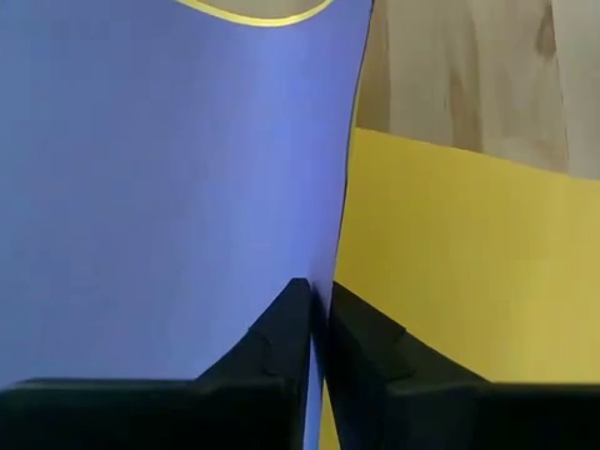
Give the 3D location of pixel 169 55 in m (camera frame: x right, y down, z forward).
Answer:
(-0.047, -0.061, 0.142)

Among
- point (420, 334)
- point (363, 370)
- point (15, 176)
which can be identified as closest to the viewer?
point (363, 370)

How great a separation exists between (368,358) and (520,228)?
0.469ft

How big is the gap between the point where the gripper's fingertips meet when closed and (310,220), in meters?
0.046

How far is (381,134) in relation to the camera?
0.166 metres

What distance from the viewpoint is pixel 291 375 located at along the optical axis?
58 mm

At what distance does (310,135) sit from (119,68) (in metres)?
0.072

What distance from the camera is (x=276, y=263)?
0.472ft

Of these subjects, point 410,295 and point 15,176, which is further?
point 410,295

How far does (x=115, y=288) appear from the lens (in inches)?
4.99

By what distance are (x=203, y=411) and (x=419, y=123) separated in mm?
161

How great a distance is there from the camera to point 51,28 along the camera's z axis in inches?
5.18

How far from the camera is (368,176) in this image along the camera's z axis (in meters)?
0.161

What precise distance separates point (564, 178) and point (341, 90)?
112mm

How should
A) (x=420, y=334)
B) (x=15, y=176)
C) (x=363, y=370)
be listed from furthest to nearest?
(x=420, y=334) > (x=15, y=176) > (x=363, y=370)

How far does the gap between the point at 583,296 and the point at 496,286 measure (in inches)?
1.79

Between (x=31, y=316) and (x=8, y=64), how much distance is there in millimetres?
82

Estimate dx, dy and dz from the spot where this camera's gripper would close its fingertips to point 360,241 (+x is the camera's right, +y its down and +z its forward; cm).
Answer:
(2.0, -1.4, 4.7)

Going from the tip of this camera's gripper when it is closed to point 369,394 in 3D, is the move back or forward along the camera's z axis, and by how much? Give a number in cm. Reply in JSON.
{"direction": "back", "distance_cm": 4.5}

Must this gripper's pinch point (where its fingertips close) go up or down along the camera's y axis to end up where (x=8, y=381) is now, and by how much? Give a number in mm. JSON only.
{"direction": "down", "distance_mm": 28}

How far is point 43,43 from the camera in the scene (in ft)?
0.426

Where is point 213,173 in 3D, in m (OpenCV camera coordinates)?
(-0.031, -0.018, 0.142)

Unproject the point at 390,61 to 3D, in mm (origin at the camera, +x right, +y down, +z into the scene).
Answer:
(37, -68, 171)

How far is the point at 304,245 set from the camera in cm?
14.9

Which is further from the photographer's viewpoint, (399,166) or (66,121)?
(399,166)

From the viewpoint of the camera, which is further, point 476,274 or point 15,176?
point 476,274

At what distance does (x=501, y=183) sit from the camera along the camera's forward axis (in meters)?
0.180
